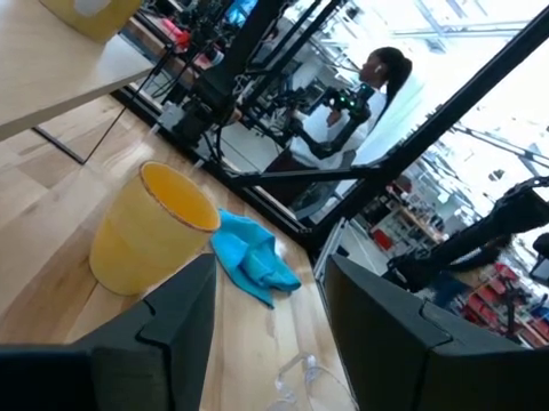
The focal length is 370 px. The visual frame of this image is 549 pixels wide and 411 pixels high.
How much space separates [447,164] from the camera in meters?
4.16

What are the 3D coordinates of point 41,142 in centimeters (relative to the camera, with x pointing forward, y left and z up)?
(41.2, 27.4, 7.5)

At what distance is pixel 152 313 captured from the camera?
0.220ft

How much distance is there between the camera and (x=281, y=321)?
512 mm

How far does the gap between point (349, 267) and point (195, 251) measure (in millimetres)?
240

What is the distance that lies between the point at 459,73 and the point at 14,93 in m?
4.52

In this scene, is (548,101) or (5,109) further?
(548,101)

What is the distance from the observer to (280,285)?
565mm

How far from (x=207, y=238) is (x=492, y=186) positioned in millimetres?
4270

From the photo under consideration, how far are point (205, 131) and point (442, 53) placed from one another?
13.489ft

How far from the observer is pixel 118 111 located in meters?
0.66

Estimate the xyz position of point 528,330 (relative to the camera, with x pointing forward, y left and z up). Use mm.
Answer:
(3630, -2365, -1172)

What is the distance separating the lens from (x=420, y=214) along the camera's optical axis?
163.97 inches

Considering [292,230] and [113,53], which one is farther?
[292,230]

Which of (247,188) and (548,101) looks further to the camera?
(548,101)

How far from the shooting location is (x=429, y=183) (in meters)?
4.20

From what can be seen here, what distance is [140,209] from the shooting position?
287mm

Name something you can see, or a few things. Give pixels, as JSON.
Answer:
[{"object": "person", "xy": [388, 70]}]
